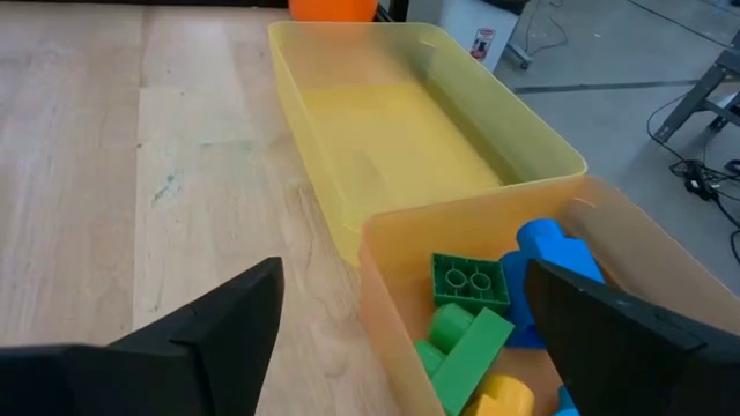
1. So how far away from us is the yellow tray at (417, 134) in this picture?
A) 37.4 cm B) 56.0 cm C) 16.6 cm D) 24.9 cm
A
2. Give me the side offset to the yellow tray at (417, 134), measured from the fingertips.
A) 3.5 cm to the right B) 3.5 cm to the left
A
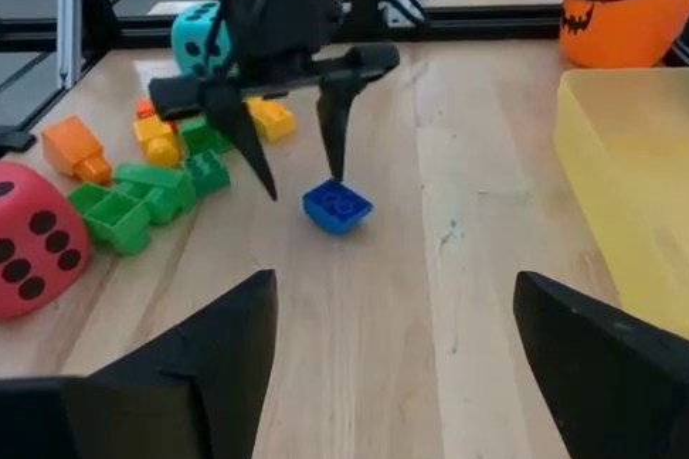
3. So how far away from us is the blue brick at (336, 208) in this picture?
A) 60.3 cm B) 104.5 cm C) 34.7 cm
C
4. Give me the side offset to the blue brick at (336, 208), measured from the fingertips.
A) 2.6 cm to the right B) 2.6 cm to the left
B
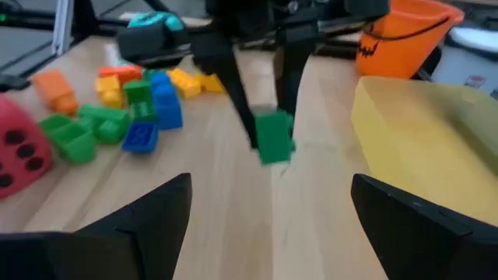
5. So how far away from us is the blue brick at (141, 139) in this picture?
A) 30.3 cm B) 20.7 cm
A
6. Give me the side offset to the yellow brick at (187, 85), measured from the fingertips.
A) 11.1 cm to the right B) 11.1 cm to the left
B
